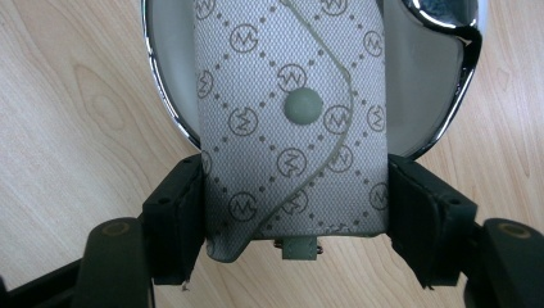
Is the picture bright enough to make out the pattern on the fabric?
Yes, the light is a bit dim, but the pattern is still easy to make out.
In terms of distance to the camera, which is greater: the white dish seen at (163,96) or the point at (255,196)?
The white dish seen at (163,96).
Need depth of the point at (461,293) from the camera.
0.271 m.
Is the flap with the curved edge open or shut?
The flap is lying shut.
Next: the point at (340,265) or the point at (467,265), which is closer to the camera?
The point at (467,265).
the depth at the grey patterned key pouch seen at (291,121)?
0.078 m.
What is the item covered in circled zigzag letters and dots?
A grey patterned pouch
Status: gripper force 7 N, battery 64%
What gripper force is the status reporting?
The status reports a gripper force of 7 N.
